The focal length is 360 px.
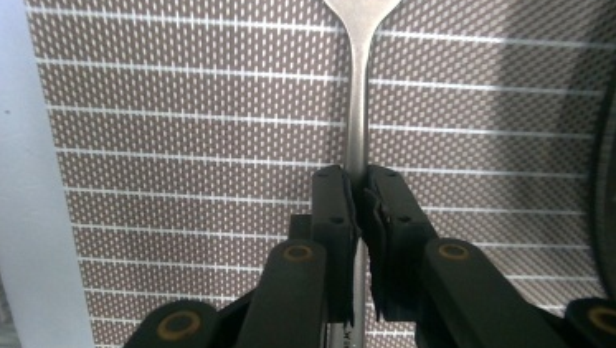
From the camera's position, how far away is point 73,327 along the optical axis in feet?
0.46

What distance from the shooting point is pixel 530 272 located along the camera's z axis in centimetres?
12.4

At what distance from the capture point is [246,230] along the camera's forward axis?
12.1 centimetres

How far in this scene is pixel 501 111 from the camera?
10.3cm

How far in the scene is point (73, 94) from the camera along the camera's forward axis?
0.10 meters

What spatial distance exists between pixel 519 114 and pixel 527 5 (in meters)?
0.03

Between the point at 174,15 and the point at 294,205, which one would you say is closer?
the point at 174,15

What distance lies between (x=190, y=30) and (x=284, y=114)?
0.110ft

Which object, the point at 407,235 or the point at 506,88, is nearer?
the point at 407,235

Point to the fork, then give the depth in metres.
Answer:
(357,81), 0.093 metres

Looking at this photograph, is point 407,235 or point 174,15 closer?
point 407,235

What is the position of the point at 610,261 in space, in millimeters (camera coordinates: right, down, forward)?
(82, 24, 94)

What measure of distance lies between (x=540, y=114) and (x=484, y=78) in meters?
0.02

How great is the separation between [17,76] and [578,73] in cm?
15.9

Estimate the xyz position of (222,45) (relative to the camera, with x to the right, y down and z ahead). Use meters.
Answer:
(-0.023, -0.035, 0.099)

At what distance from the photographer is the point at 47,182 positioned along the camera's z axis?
115 millimetres

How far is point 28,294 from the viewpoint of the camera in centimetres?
13.3

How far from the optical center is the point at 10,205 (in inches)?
4.68
